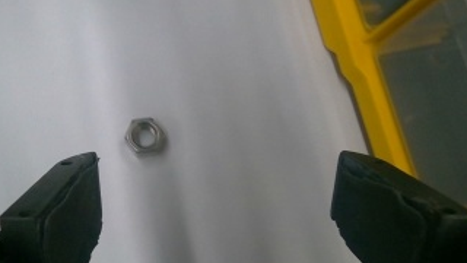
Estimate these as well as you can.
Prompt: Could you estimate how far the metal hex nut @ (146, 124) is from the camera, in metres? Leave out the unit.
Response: 0.190

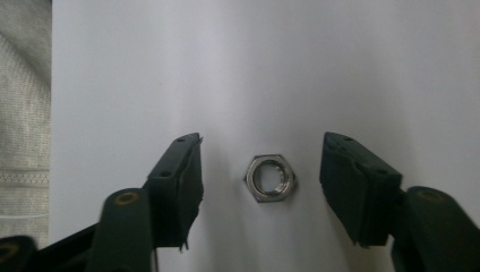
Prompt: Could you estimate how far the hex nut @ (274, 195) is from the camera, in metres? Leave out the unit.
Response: 0.114

